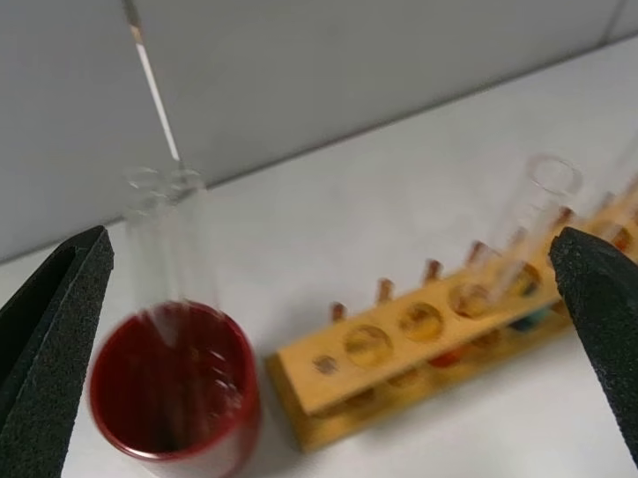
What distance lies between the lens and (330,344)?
0.279 meters

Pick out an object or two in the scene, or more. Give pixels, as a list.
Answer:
- empty tube (165,241)

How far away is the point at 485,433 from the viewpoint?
1.118 feet

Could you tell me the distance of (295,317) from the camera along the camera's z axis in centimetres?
38.4

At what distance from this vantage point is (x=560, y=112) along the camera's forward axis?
0.488 m

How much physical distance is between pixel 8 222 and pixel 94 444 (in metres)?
0.168

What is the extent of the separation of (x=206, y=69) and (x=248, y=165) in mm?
100

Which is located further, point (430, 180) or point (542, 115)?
point (542, 115)

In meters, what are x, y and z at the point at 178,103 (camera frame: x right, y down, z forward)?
(-0.093, -0.090, 0.375)

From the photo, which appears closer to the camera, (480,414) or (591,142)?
(480,414)

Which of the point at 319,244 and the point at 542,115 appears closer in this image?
the point at 319,244

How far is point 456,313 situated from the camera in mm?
288

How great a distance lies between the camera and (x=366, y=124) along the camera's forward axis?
47.7 centimetres

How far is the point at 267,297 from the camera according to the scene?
1.291 ft

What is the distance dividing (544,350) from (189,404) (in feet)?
0.743

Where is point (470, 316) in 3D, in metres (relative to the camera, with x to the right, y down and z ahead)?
(0.075, 0.039, 0.289)

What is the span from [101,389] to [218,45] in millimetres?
217

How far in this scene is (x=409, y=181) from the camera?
44.9 centimetres
